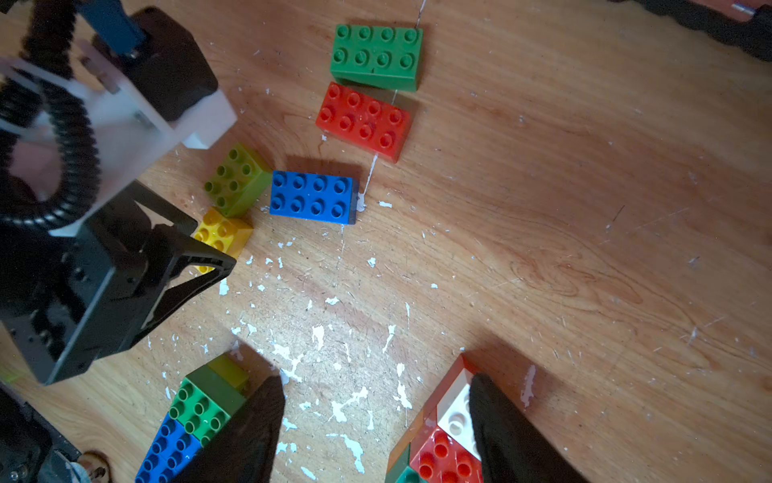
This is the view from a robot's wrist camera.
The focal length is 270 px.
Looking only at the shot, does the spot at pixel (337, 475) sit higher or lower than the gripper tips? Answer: In the shot, the spot at pixel (337, 475) appears lower than the gripper tips.
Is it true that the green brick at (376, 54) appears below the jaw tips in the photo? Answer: No.
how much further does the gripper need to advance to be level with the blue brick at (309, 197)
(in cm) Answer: 13.3 cm in the pointing direction.
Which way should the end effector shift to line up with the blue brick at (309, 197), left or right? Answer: I'm going with left.
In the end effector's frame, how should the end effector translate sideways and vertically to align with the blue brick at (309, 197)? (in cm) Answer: Go 5.4 cm left and 2.1 cm up.
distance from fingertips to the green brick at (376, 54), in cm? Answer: Looks like 19.6 cm.
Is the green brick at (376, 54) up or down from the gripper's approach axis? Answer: Go up.
